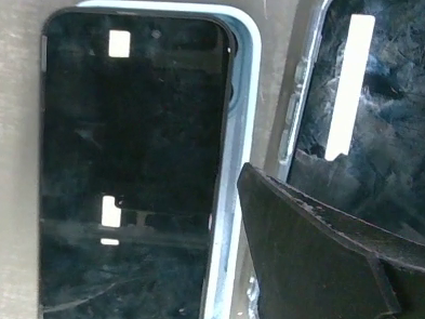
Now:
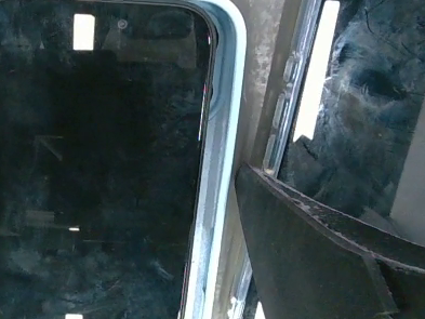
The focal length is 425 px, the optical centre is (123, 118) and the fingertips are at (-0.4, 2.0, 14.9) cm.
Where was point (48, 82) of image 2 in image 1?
[93, 82]
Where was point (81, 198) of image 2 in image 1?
[120, 181]
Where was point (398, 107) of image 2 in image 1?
[397, 106]
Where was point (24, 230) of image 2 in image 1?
[70, 208]
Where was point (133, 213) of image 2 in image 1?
[164, 195]
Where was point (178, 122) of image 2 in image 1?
[203, 117]
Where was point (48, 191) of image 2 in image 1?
[91, 175]
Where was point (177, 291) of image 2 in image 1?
[202, 267]
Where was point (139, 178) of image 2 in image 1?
[170, 164]
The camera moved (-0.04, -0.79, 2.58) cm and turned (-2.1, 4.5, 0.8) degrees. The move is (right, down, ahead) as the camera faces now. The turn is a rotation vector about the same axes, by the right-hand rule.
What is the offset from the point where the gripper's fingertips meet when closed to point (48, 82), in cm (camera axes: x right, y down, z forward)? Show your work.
In image 1: (93, 82)
Lens distortion: small
Corrected for the turn = (93, 82) rotated by (2.1, -4.5, -0.8) degrees = (58, 67)
Shift in y = 67 − 82 = -15 px
Pixels from centre = 67 − 118 = -51 px
Depth = (focal length × move down − pixels from centre × move ahead) ÷ shift = (425 × (-0.79) − (-51) × 2.58) ÷ (-15) = (-335.75 − (-131.58)) ÷ (-15) = -204.17 ÷ (-15) = 13.6 cm
Right of the camera = (x − centre x) × depth ÷ focal length = (48 − 123) × 13.6 ÷ 425 = -2.4 cm
Down from the camera = (y − centre y) × depth ÷ focal length = (82 − 118) × 13.6 ÷ 425 = -1.2 cm
From the fingertips = (right, down, depth) − fingertips = (-2.4, -1.2, 13.6) − (-0.4, 2.0, 14.9) = (-2.0, -3.2, -1.3) cm
Between the fingers? no
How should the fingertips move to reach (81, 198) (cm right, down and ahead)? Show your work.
In image 1: (120, 181)
Lens distortion: small
Corrected for the turn = (120, 181) rotated by (2.1, -4.5, -0.8) degrees = (87, 166)
Shift in y = 166 − 198 = -32 px
Pixels from centre = 166 − 118 = 48 px
Depth = (focal length × move down − pixels from centre × move ahead) ÷ shift = (425 × (-0.79) − 48 × 2.58) ÷ (-32) = (-335.75 − 123.84) ÷ (-32) = -459.59 ÷ (-32) = 14.4 cm
Right of the camera = (x − centre x) × depth ÷ focal length = (81 − 123) × 14.4 ÷ 425 = -1.4 cm
Down from the camera = (y − centre y) × depth ÷ focal length = (198 − 118) × 14.4 ÷ 425 = 2.7 cm
From the fingertips = (right, down, depth) − fingertips = (-1.4, 2.7, 14.4) − (-0.4, 2.0, 14.9) = (-1.0, 0.7, -0.5) cm
Between the fingers? yes
